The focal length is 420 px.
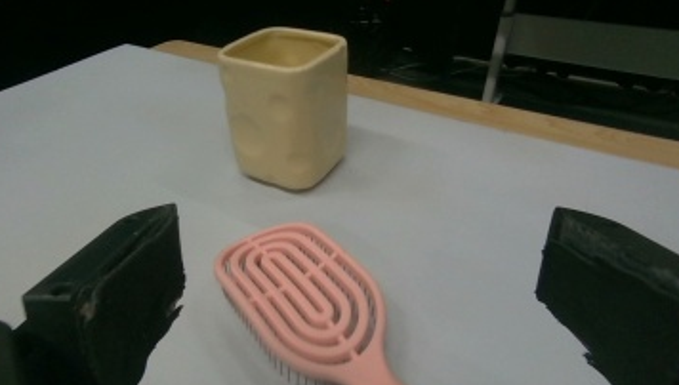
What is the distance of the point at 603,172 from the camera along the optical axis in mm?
375

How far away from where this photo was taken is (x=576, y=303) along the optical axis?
3.29 inches

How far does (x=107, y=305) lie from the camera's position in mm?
63

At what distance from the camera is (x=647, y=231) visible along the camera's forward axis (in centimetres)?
31.5

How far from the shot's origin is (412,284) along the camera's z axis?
276 mm

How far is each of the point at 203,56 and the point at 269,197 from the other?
1.352 feet

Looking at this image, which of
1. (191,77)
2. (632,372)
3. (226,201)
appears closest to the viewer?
(632,372)

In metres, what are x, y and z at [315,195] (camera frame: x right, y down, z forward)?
(-0.021, 0.003, 0.352)

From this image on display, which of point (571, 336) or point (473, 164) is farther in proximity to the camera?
point (473, 164)

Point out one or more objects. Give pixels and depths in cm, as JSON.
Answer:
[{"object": "cup", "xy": [285, 103], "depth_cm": 29.7}, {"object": "hairbrush", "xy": [309, 305], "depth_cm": 22.5}]

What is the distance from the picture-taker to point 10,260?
292 millimetres

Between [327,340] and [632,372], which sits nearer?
[632,372]

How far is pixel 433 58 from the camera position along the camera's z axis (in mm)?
1795

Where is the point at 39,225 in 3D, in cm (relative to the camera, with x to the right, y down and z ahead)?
(-24.4, 2.7, 32.2)

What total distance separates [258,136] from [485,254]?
7.49 inches

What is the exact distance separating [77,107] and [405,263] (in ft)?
1.448

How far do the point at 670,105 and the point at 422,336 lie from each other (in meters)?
2.063

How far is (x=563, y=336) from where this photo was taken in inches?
9.68
